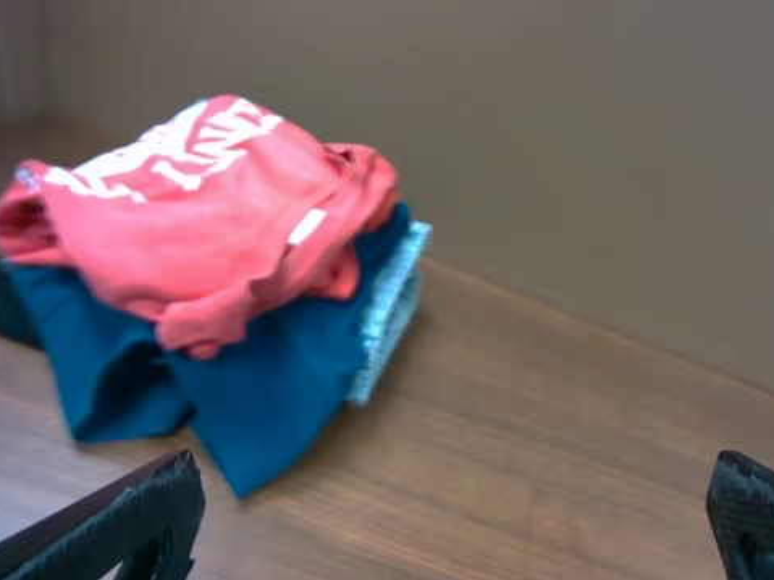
distance camera the red cloth at <173, 217> -> 12.1in, roughly.
Does reaching the red cloth at <173, 217> mean moving the hand left or right? -> Left, judging by the image.
